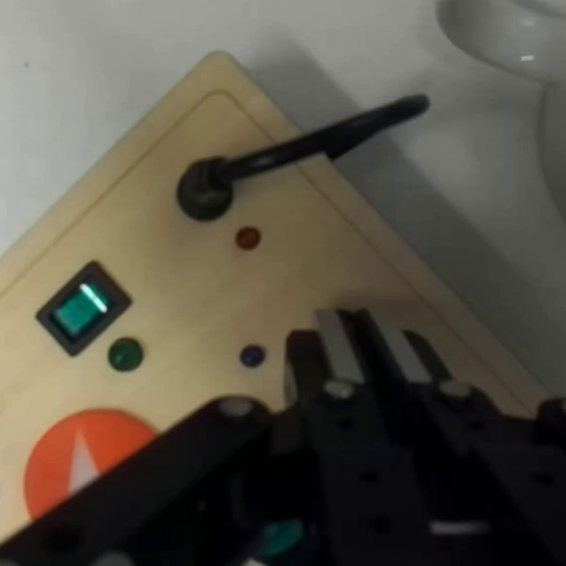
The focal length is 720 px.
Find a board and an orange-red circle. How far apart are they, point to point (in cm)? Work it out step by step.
Board: at (149, 267), depth ≈ 17.9 cm
Orange-red circle: at (54, 461), depth ≈ 18.5 cm
Offset across the image ≈ 5.6 cm
Depth offset = 18.5 - 17.9 = 0.6 cm
Distance = sqrt(offset across the image^2 + depth offset^2) = sqrt(5.6^2 + 0.6^2) = 5.6 cm
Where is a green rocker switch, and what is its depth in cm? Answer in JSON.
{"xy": [82, 307], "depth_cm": 18.1}
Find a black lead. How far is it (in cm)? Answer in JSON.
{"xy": [320, 141], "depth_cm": 16.4}
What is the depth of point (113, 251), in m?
0.180
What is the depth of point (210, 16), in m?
0.201
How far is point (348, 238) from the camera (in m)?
0.173
